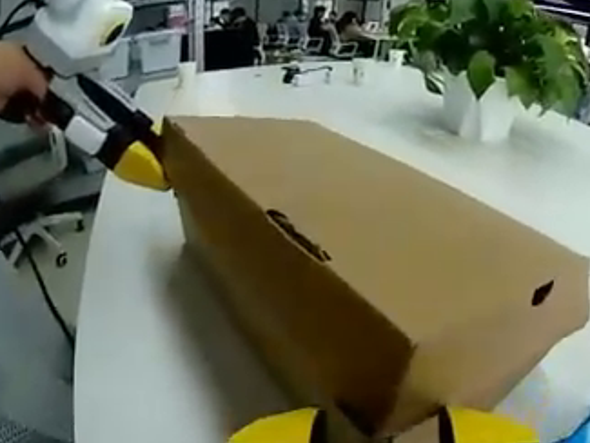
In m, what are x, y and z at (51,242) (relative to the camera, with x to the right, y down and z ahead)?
(-1.280, 0.083, 1.694)

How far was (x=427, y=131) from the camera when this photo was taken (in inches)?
26.56

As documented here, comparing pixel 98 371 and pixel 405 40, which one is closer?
pixel 98 371

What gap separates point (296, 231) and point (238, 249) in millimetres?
47

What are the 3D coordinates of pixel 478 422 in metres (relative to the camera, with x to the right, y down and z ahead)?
(0.049, 0.057, 0.087)

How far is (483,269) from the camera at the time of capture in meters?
0.125

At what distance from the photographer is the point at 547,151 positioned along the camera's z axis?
1.958ft

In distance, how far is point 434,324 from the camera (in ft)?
0.317

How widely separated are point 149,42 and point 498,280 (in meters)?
2.324

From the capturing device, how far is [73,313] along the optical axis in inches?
54.51

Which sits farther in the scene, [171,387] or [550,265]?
[171,387]

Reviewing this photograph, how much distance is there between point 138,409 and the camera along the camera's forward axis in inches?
8.04

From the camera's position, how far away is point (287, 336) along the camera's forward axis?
0.143 metres

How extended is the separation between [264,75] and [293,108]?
1.871 ft

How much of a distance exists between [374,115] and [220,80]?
2.388ft

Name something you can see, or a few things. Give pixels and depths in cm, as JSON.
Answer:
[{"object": "box", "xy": [342, 242], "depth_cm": 13.6}]

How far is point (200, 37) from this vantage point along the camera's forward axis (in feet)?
6.324

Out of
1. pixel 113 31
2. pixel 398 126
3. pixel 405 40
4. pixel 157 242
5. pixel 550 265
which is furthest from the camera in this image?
pixel 398 126
